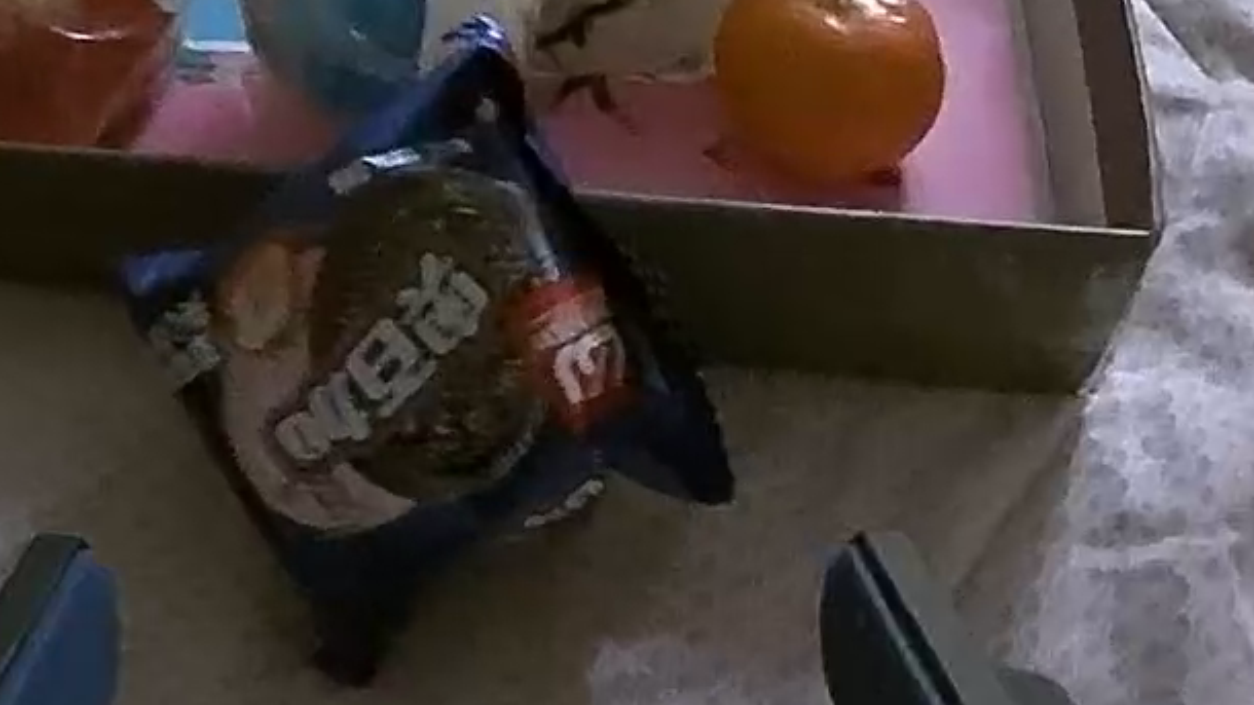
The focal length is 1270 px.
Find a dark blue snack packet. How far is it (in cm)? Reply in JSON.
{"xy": [416, 360], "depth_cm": 15.4}
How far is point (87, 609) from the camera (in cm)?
10.8
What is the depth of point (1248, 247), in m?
0.194
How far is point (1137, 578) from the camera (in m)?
0.159
